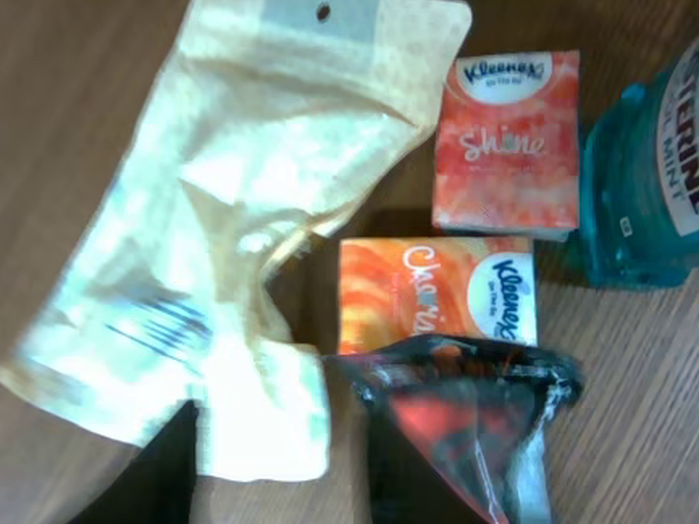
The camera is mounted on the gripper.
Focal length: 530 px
> Figure out whether the printed label at column 693, row 191 lies left or right of the hand.
right
> Is the closest approach of the TCP's axis to the orange packet at column 423, row 284 within 4 centimetres? Answer yes or no.
no
> How far in the gripper's pointing direction does the orange packet at column 423, row 284 lie beyond the fingertips? (Unit: cm) Leave out the unit.
10.7
> The printed label at column 693, row 191: still ahead of the fingertips after they advance 7.6 centimetres in the direction they face? Answer yes or no.
no
